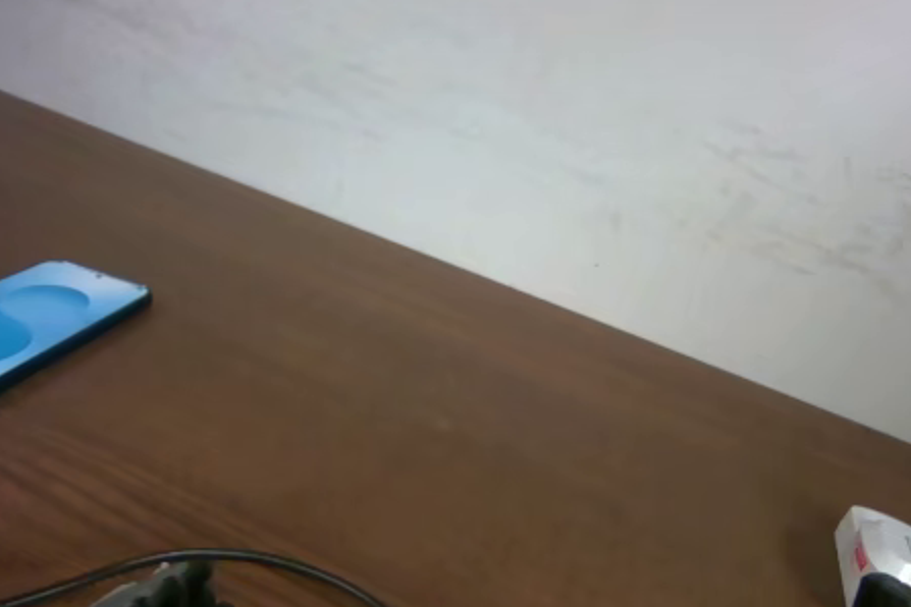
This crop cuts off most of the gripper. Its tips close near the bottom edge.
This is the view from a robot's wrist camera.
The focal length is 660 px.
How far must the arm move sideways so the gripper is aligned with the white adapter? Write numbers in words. Right by eighteen centimetres.
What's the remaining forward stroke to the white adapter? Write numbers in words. Twenty-one centimetres.
